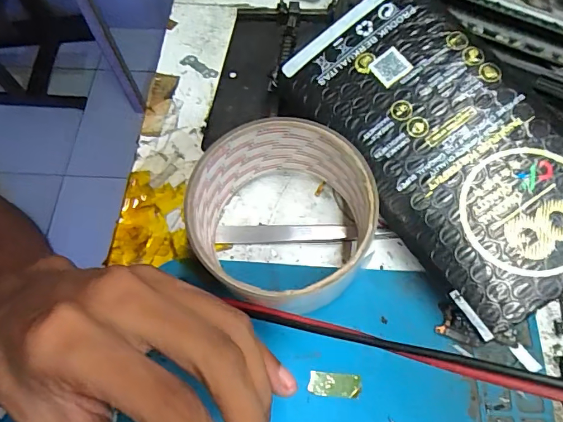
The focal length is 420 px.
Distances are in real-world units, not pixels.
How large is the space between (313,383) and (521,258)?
4.28 inches

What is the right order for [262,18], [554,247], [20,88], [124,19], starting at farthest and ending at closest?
[124,19] > [20,88] > [262,18] > [554,247]

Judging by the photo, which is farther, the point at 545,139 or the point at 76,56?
the point at 76,56

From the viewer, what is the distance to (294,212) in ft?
0.773

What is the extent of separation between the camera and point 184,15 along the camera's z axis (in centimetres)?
29.8

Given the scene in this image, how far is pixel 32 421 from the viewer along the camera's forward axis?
0.154 m

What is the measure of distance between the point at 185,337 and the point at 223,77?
0.611 feet

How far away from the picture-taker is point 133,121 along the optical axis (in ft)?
4.636

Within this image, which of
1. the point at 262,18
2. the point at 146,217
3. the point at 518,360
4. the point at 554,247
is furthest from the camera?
the point at 262,18

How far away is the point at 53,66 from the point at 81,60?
17.4 cm

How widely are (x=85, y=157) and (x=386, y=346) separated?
1.501 meters

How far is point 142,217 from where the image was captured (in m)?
0.234

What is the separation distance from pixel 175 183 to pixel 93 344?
0.415ft

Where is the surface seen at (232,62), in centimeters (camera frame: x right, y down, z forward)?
(-3.2, -9.8, 27.8)

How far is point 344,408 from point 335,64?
16.9 centimetres

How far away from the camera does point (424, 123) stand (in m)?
0.201

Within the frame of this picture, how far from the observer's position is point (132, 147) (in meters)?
1.447

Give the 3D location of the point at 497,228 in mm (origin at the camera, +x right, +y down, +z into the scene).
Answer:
(95, 8, 186)

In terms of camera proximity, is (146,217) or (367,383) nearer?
(367,383)

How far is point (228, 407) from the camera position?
0.141 meters

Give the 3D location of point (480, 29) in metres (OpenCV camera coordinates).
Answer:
(0.105, -0.096, 0.223)

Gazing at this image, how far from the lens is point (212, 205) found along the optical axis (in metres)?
0.215

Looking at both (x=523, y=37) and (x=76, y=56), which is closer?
(x=523, y=37)
